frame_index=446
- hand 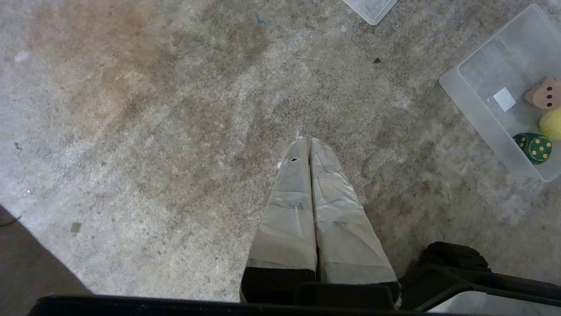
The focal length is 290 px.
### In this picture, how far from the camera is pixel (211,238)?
56.7 centimetres.

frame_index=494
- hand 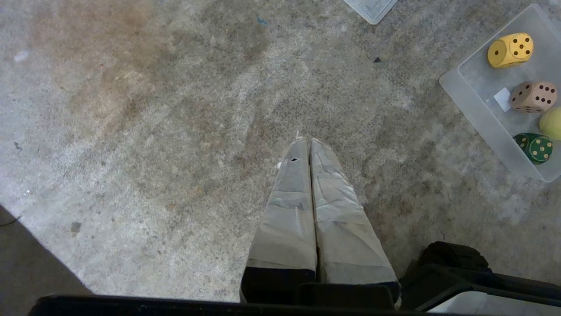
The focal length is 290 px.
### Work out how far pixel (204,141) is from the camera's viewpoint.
55.9 centimetres.

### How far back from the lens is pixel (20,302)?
56.2 centimetres.

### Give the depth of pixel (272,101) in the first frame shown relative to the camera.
56.1 centimetres.

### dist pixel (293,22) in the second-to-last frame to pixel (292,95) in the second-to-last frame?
14.5 centimetres.

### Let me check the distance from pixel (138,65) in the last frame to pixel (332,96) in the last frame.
38.5 centimetres.

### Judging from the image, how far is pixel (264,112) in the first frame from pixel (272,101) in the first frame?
2.6 centimetres.

